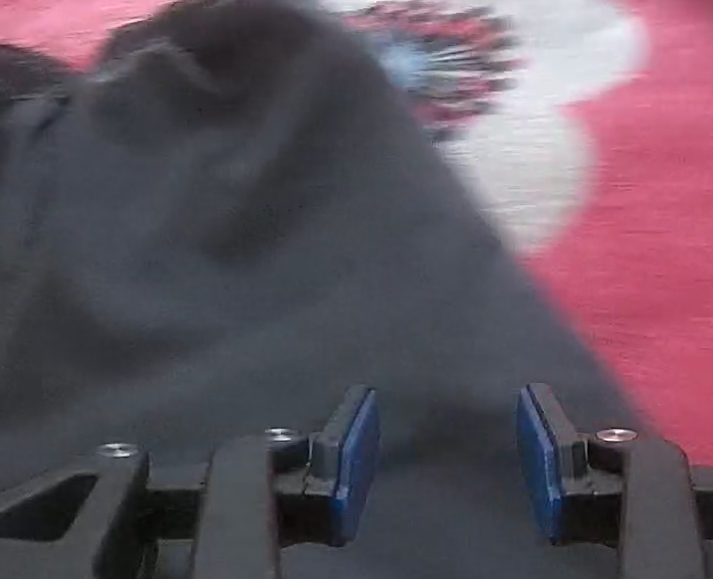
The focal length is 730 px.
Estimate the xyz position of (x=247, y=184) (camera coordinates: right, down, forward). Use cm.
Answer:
(-4.8, -4.5, 31.3)

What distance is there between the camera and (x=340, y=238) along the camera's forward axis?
289 mm

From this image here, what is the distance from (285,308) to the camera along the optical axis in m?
0.280

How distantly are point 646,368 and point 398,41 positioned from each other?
0.221 meters

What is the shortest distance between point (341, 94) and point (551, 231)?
0.367 feet

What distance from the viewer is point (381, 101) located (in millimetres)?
318

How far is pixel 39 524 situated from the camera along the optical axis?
0.078 metres

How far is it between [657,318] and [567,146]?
9.4 centimetres

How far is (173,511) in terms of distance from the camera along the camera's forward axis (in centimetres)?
8.7

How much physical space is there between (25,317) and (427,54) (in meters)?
0.238

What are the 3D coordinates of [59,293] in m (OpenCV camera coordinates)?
(-0.137, 0.004, 0.316)

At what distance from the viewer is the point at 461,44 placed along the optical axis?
14.20 inches

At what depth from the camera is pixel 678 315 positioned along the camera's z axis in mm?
253

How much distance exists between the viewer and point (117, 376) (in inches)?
11.25

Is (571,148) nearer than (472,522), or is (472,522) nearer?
(472,522)

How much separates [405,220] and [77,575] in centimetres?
23.5

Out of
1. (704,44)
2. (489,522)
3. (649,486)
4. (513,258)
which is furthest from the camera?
(704,44)

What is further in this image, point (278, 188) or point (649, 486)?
point (278, 188)

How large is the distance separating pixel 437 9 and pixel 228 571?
0.366m

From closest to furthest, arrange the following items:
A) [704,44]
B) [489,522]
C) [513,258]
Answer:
1. [489,522]
2. [513,258]
3. [704,44]

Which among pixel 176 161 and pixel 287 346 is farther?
pixel 176 161

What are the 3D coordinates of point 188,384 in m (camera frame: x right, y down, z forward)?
(-0.065, 0.037, 0.275)

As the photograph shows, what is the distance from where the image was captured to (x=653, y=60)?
0.323m
